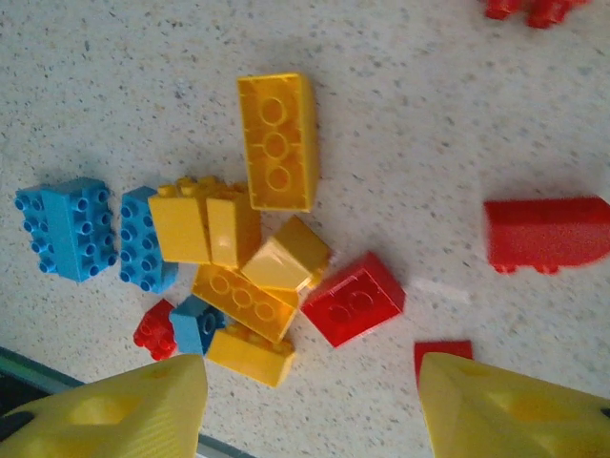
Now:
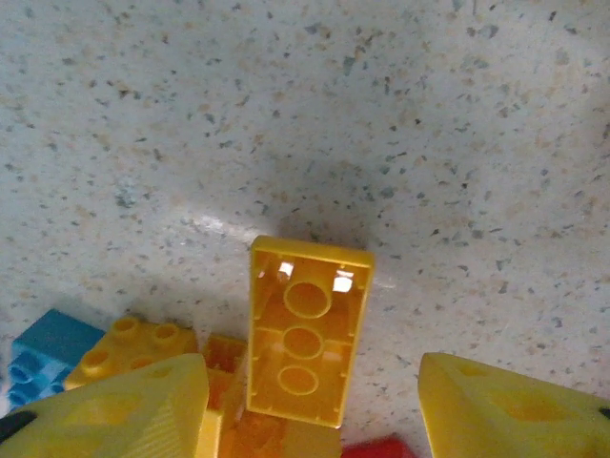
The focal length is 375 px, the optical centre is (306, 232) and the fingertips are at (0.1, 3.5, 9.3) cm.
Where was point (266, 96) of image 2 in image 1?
[244, 6]
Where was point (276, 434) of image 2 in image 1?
[276, 234]
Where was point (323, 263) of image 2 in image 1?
[275, 81]
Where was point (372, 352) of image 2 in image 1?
[336, 175]
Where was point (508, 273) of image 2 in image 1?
[405, 89]
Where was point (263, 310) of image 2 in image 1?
[249, 124]
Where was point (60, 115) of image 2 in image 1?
[145, 48]
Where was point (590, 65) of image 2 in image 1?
out of view
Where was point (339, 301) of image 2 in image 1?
[290, 108]
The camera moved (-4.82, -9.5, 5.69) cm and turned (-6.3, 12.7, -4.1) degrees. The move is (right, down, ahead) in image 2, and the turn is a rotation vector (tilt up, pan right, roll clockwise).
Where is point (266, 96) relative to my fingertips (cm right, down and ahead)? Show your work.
In image 1: (244, 6)
Lens distortion: small
With the camera's turn undone = (244, 6) rotated by (6.3, -12.7, 4.1) degrees = (166, -79)
Parallax in y = -79 − 96 = -175 px
Pixels from centre = -79 − 232 = -311 px
Depth = (focal length × move down − pixels from centre × move ahead) ÷ parallax = (375 × (-9.5) − (-311) × 5.69) ÷ (-175) = (-3562.5 − (-1769.59)) ÷ (-175) = -1792.91 ÷ (-175) = 10.2 cm
Right of the camera = (x − centre x) × depth ÷ focal length = (266 − 306) × 10.2 ÷ 375 = -1.1 cm
Down from the camera = (y − centre y) × depth ÷ focal length = (96 − 232) × 10.2 ÷ 375 = -3.7 cm
From the fingertips = (right, down, depth) − fingertips = (-1.1, -3.7, 10.2) − (0.1, 3.5, 9.3) = (-1.2, -7.2, 0.9) cm
Between the fingers? no
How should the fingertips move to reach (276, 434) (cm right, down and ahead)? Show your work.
In image 1: (276, 234)
Lens distortion: small
With the camera's turn undone = (276, 234) rotated by (6.3, -12.7, 4.1) degrees = (190, 186)
Parallax in y = 186 − 434 = -248 px
Pixels from centre = 186 − 232 = -46 px
Depth = (focal length × move down − pixels from centre × move ahead) ÷ parallax = (375 × (-9.5) − (-46) × 5.69) ÷ (-248) = (-3562.5 − (-261.74)) ÷ (-248) = -3300.76 ÷ (-248) = 13.3 cm
Right of the camera = (x − centre x) × depth ÷ focal length = (276 − 306) × 13.3 ÷ 375 = -1.1 cm
Down from the camera = (y − centre y) × depth ÷ focal length = (434 − 232) × 13.3 ÷ 375 = 7.2 cm
From the fingertips = (right, down, depth) − fingertips = (-1.1, 7.2, 13.3) − (0.1, 3.5, 9.3) = (-1.2, 3.7, 4.0) cm
Between the fingers? no
